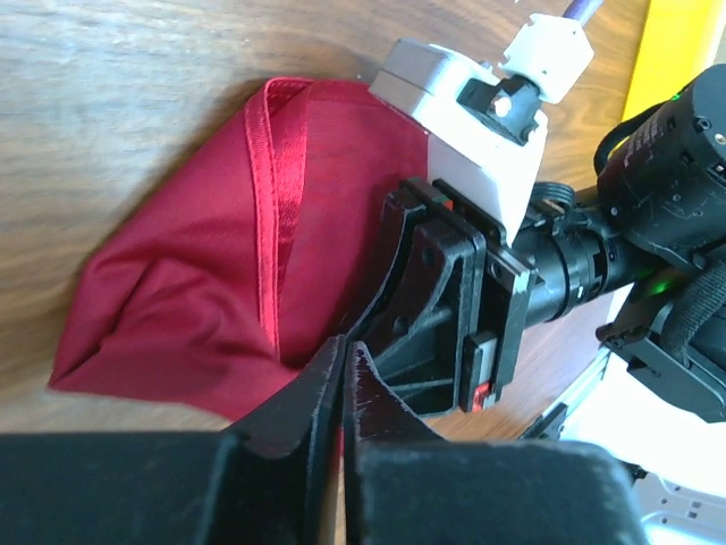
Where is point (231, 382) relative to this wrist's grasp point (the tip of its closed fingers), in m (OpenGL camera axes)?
(-0.048, -0.018, -0.030)

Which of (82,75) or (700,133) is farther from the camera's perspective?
(700,133)

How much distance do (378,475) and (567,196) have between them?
0.21 meters

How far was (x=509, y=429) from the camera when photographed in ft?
1.65

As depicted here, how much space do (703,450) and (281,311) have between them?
0.80 meters

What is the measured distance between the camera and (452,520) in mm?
30

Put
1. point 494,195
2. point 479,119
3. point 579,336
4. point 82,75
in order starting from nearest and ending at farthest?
point 82,75, point 479,119, point 494,195, point 579,336

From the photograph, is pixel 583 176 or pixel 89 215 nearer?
pixel 89 215

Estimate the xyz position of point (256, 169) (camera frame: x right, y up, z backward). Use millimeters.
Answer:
(-41, 38, -159)

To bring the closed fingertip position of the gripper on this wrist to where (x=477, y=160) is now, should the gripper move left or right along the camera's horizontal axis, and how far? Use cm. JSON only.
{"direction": "right", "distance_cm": 4.5}

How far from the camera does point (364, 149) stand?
20.7 cm

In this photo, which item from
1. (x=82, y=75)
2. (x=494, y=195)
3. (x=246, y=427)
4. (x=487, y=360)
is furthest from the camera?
(x=487, y=360)

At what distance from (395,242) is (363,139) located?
52 mm

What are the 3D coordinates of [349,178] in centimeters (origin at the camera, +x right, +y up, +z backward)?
(-0.9, 4.5, -20.6)

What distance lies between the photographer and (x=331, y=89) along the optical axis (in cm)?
18.1

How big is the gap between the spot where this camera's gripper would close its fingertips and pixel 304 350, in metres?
0.07

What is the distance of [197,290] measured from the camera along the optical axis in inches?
6.22

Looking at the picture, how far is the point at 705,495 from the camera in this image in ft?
1.33

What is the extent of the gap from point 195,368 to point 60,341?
0.04 m

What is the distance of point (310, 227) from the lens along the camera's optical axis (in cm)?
19.8

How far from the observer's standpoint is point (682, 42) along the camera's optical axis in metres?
0.41

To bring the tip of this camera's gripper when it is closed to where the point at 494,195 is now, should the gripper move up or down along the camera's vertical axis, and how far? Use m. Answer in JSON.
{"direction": "up", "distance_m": 0.054}

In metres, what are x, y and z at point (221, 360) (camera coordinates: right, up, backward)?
(-0.058, -0.033, -0.172)

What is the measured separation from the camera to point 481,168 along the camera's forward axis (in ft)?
0.53

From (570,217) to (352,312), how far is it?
0.364ft

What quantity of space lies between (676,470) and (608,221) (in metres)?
0.74

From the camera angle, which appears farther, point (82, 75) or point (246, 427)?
point (82, 75)
